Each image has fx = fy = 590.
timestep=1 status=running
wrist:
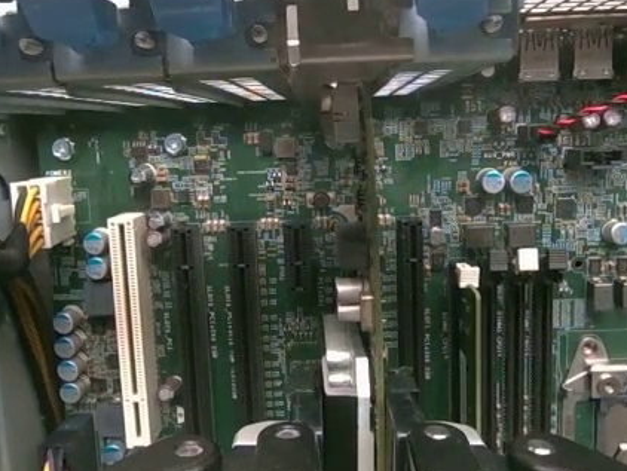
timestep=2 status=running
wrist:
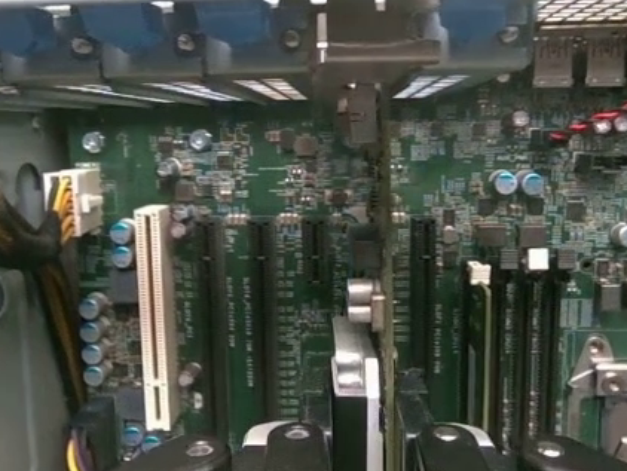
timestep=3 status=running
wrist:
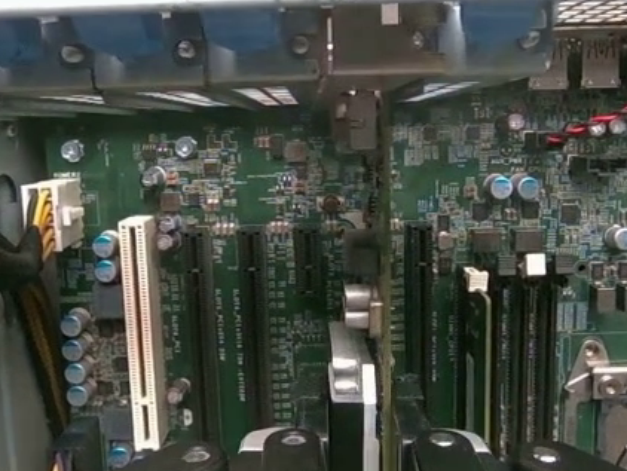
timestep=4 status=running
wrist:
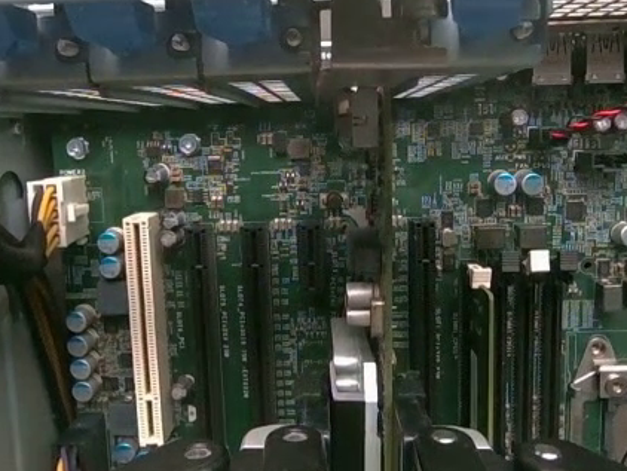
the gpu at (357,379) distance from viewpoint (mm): 148
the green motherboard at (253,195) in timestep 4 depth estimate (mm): 217
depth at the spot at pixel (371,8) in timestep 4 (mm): 101
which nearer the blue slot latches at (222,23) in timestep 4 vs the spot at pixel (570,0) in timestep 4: blue slot latches at (222,23) in timestep 4
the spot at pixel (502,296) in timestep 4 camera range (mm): 216
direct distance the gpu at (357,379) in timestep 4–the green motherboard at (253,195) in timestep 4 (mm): 92
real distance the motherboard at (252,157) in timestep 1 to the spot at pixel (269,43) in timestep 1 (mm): 113
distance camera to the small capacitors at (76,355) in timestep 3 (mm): 222
